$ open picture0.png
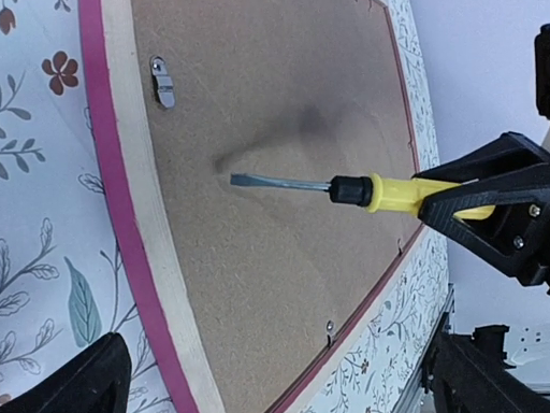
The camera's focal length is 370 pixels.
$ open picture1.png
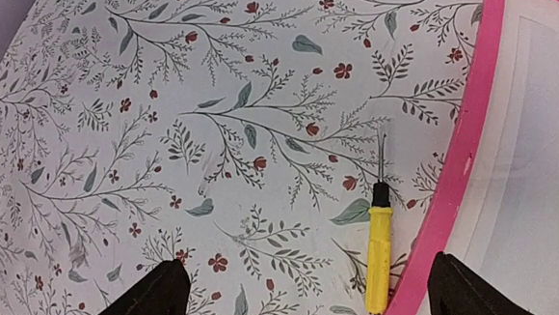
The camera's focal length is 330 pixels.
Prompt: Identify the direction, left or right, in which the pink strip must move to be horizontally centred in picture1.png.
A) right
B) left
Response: B) left

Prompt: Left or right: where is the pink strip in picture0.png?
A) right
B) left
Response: B) left

